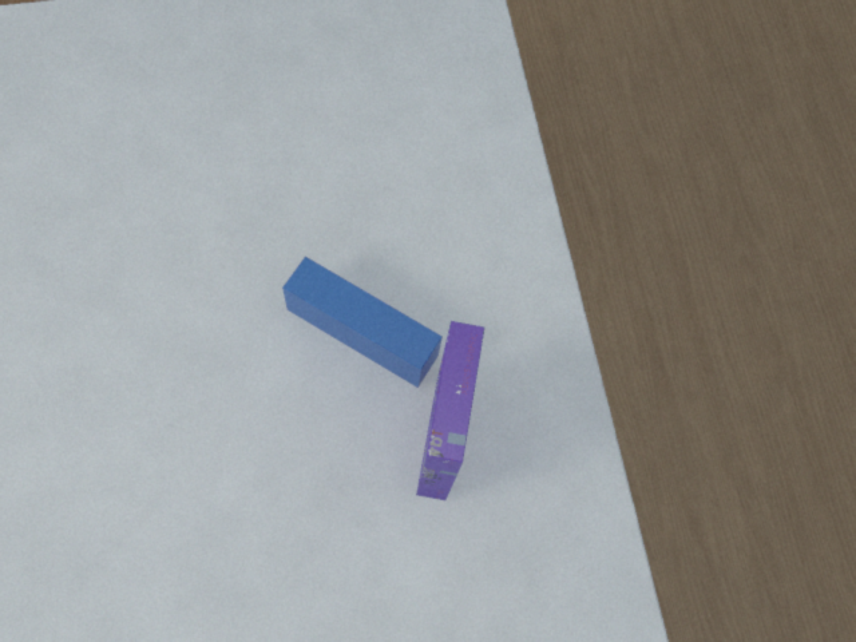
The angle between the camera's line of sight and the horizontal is 69 deg.
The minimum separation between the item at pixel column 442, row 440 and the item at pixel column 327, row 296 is 1.0 centimetres.
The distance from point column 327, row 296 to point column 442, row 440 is 19.4 centimetres.
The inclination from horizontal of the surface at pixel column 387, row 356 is 89 deg.
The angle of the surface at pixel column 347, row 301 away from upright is 90 deg.
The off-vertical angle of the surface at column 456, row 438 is 90 deg.
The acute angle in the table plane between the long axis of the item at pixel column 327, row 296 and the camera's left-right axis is 31 deg.
